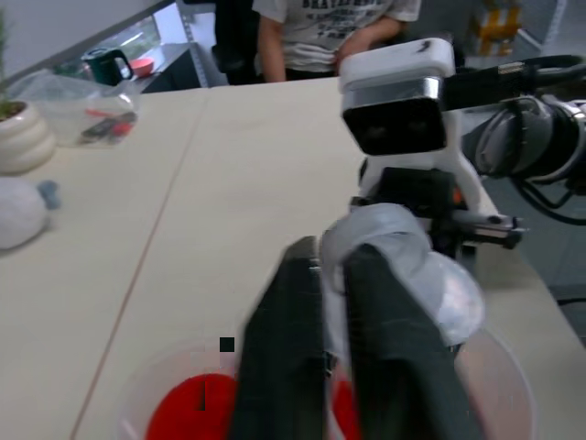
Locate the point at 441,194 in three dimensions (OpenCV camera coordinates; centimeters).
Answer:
(7.1, -1.4, 17.1)

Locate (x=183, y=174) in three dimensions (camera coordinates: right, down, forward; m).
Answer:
(-0.141, -0.065, 0.472)

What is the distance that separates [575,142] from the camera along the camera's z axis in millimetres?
264

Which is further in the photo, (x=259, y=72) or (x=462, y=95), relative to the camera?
(x=259, y=72)

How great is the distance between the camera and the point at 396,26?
1021 mm

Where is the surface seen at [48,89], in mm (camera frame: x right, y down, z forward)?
(-398, -222, 586)

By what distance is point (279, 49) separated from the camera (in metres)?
1.01

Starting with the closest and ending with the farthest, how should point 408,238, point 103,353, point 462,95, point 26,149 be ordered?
point 408,238 → point 462,95 → point 103,353 → point 26,149

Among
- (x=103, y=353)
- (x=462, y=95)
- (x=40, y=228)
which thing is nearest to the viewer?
(x=462, y=95)

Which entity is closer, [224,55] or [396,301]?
[396,301]

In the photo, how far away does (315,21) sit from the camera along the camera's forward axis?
0.98 m

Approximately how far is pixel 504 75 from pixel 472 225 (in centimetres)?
6.6

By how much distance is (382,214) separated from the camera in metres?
0.10

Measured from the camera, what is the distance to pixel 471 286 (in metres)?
0.11

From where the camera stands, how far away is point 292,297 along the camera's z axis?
70 millimetres

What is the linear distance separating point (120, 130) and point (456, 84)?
54.3cm

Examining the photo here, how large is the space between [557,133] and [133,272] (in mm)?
378

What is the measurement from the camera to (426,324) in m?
0.06

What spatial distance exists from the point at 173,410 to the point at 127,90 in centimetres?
55.5

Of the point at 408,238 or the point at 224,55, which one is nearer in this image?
the point at 408,238

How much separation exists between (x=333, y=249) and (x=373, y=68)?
0.310ft

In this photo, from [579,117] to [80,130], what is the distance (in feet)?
2.02

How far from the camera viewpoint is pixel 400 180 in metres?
0.18
